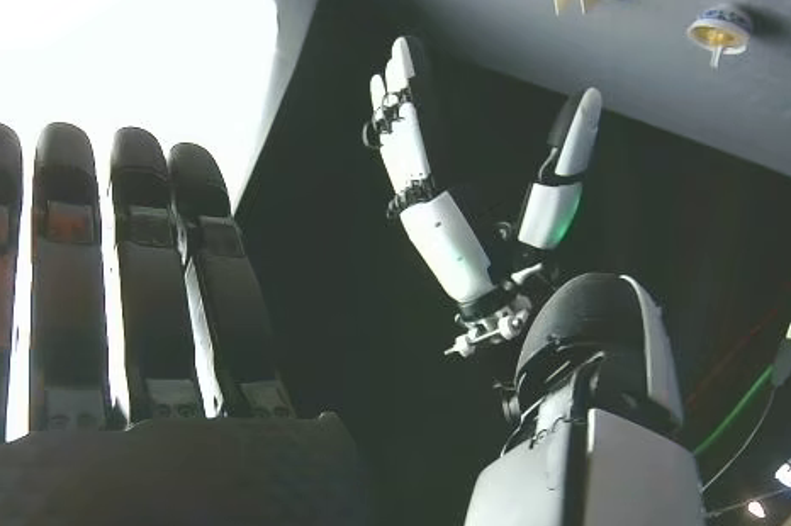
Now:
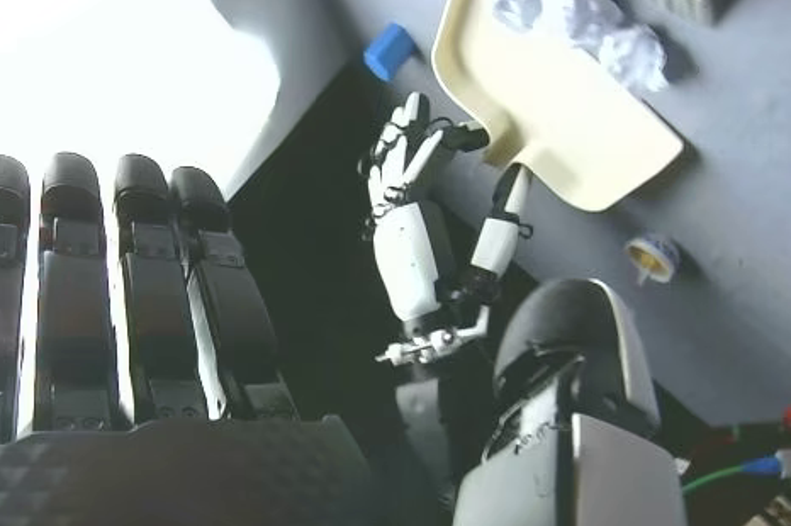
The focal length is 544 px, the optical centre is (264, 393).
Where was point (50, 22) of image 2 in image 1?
[58, 35]
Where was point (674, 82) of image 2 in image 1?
out of view
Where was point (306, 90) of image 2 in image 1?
[304, 4]
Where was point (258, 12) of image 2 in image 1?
out of view
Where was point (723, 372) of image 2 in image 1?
out of view
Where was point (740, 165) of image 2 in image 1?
out of view
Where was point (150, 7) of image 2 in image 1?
out of view
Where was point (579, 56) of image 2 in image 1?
out of view
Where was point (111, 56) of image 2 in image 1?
[119, 45]
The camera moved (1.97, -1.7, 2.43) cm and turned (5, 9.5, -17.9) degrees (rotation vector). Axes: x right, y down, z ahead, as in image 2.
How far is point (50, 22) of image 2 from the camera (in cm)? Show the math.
In image 1: (58, 35)
Lens distortion: too large to triangulate
Depth ~ 40.8 cm
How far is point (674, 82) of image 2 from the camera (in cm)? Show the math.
In image 1: out of view, so can't triangulate
Depth ~ 27.8 cm
